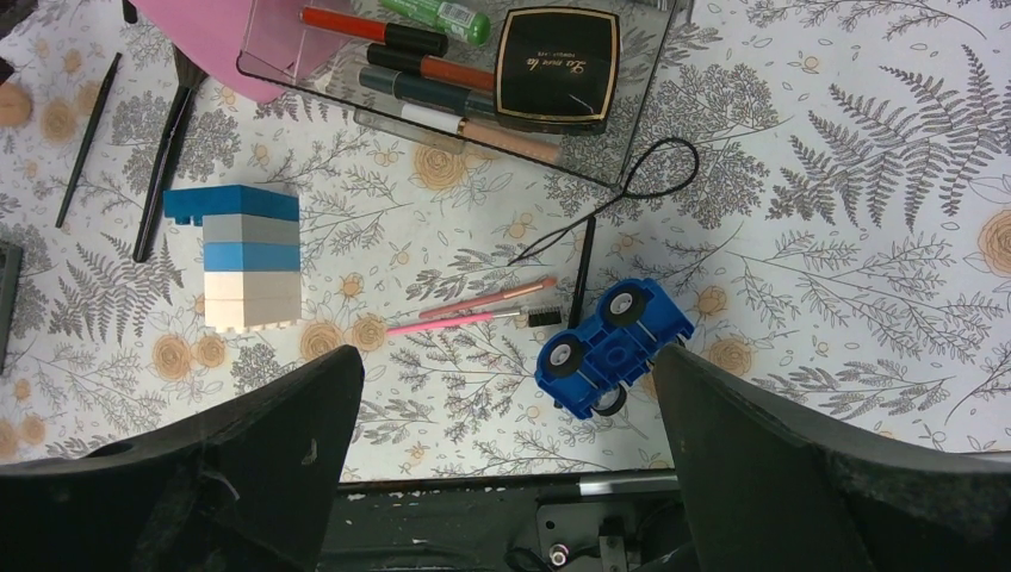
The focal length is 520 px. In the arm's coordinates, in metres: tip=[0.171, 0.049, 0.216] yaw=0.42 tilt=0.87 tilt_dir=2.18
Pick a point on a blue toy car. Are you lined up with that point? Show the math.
Blue toy car: at (599, 356)
Going straight down, the gripper lands at: (581, 309)
Gap right in the image ≈ 0.014 m
Gap up in the image ≈ -0.028 m
Image right, in the arm's axes = (cos(yaw), sin(yaw)) = (cos(0.42), sin(0.42)) = (0.913, 0.408)
Image up, in the arm's axes = (-sin(yaw), cos(yaw)) = (-0.408, 0.913)
Move = gap right × image right + gap up × image up = 0.014 × (0.913, 0.408) + (-0.028) × (-0.408, 0.913) = (0.024, -0.020) m
Goal = tip + move = (0.171, 0.049) + (0.024, -0.020) = (0.195, 0.029) m
Length of the move = √(0.024² + (-0.020)²) = 0.031 m
Lined up (within 0.02 m)? 0.031 ≥ 0.02, so no
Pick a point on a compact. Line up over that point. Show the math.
Compact: at (556, 62)
Going straight down, the gripper lands at: (581, 309)
Gap right in the image ≈ -0.005 m
Gap up in the image ≈ 0.137 m
Image right, in the arm's axes = (cos(yaw), sin(yaw)) = (cos(0.42), sin(0.42)) = (0.913, 0.408)
Image up, in the arm's axes = (-sin(yaw), cos(yaw)) = (-0.408, 0.913)
Move = gap right × image right + gap up × image up = -0.005 × (0.913, 0.408) + 0.137 × (-0.408, 0.913) = (-0.060, 0.123) m
Goal = tip + move = (0.171, 0.049) + (-0.060, 0.123) = (0.111, 0.172) m
Length of the move = √((-0.060)² + 0.123²) = 0.137 m
Lined up already (within 0.02 m)? 0.137 ≥ 0.02, so no
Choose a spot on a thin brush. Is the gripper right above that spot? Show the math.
Thin brush: at (169, 157)
Going straight down, the gripper lands at: (581, 309)
Gap right in the image ≈ -0.336 m
Gap up in the image ≈ 0.124 m
Image right, in the arm's axes = (cos(yaw), sin(yaw)) = (cos(0.42), sin(0.42)) = (0.913, 0.408)
Image up, in the arm's axes = (-sin(yaw), cos(yaw)) = (-0.408, 0.913)
Move = gap right × image right + gap up × image up = -0.336 × (0.913, 0.408) + 0.124 × (-0.408, 0.913) = (-0.357, -0.024) m
Goal = tip + move = (0.171, 0.049) + (-0.357, -0.024) = (-0.186, 0.025) m
Length of the move = √((-0.357)² + (-0.024)²) = 0.358 m
Lined up (within 0.02 m)? 0.358 ≥ 0.02, so no
